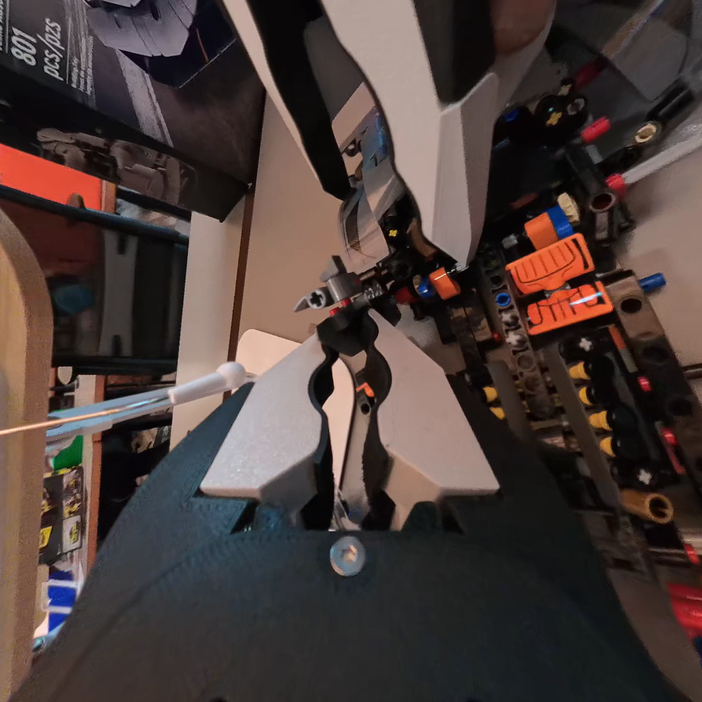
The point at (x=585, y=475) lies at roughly 9.8 cm from the camera.
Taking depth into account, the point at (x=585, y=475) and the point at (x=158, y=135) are 35.3 cm apart.
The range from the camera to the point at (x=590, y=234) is 9.9 cm.
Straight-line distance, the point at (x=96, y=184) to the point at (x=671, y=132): 158.3 cm.
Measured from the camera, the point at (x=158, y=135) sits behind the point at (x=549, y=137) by 13.9 cm.
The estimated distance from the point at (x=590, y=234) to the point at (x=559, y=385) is 5.2 cm.
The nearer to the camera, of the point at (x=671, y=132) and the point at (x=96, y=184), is the point at (x=671, y=132).
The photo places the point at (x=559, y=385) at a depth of 10.1 cm.
